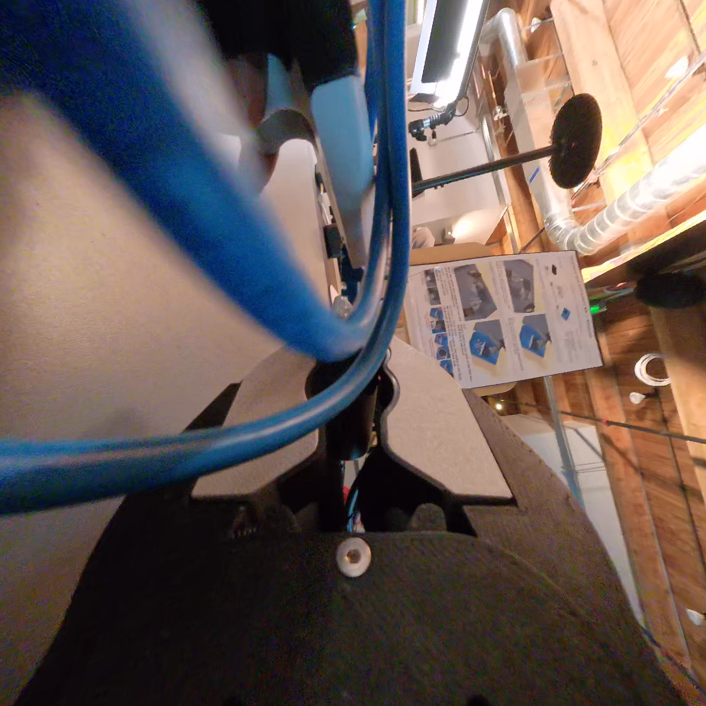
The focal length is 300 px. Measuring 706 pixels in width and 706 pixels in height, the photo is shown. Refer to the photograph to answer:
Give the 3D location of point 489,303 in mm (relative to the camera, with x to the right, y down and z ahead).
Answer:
(302, -108, 654)

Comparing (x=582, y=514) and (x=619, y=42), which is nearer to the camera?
(x=582, y=514)

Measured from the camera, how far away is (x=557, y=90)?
322.5 cm

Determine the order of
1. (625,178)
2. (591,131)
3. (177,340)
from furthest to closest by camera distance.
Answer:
(625,178), (591,131), (177,340)

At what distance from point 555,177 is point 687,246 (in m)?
0.950

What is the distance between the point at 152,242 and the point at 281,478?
5.96 inches

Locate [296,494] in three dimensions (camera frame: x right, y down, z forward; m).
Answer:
(-0.013, 0.033, 0.069)

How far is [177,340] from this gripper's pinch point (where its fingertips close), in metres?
0.096

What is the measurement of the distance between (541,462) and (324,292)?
53.5 cm

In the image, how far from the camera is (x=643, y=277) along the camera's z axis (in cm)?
242.3

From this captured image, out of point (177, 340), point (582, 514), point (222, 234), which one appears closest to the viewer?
point (222, 234)

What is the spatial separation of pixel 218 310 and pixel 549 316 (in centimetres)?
71.7

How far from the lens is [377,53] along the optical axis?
0.074 metres

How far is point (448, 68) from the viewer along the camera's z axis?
69.0 cm

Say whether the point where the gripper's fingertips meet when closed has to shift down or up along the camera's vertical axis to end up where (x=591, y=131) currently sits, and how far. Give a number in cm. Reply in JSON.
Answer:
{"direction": "up", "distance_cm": 102.5}

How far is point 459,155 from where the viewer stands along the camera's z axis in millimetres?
4965

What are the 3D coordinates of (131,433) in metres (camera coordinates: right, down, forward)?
(-0.093, 0.033, 0.123)

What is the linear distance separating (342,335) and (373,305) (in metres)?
0.022

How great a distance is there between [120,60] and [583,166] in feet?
6.749

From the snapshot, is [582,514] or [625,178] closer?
[582,514]

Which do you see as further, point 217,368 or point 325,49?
point 217,368

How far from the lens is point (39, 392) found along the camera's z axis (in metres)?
0.095

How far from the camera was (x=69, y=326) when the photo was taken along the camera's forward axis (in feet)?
0.353

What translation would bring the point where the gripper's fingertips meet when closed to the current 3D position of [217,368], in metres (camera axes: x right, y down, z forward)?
(-0.087, 0.018, 0.046)

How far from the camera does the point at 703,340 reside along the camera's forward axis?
8.277 feet

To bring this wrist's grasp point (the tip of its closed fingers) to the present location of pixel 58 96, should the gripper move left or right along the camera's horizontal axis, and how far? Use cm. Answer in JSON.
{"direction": "left", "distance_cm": 2.6}

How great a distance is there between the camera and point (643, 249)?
5.786ft
